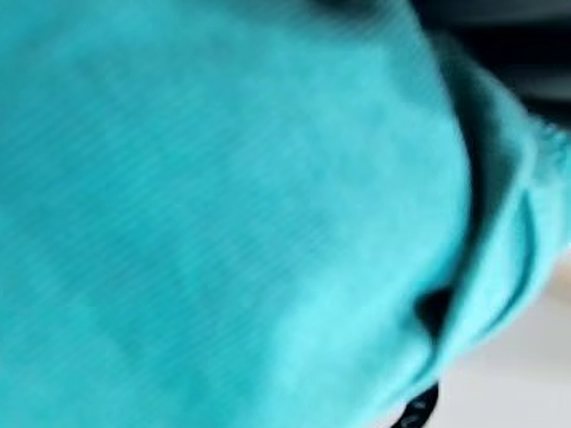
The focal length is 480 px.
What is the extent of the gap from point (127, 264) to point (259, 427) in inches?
1.12

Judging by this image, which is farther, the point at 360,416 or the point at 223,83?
the point at 360,416

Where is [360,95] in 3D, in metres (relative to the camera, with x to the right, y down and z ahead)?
(0.010, -0.015, 0.061)

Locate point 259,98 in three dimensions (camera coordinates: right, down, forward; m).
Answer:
(-0.003, -0.014, 0.057)

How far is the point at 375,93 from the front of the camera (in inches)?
2.45

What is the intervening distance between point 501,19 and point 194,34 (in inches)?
1.81

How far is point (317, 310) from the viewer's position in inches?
2.50

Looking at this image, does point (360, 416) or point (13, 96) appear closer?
point (13, 96)

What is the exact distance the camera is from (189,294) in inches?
2.31

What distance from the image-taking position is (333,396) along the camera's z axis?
72 millimetres

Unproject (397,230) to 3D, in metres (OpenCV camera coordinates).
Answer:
(0.016, 0.002, 0.067)

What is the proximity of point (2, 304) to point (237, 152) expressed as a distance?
29 mm

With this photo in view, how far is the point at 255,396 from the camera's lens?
64 mm

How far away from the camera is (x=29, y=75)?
1.99 inches

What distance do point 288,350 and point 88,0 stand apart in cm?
4.6

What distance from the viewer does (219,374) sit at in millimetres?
62

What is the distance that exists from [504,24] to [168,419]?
72 millimetres

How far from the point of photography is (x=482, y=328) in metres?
0.085

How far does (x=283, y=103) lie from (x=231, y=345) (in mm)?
30

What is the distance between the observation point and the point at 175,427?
0.204 feet
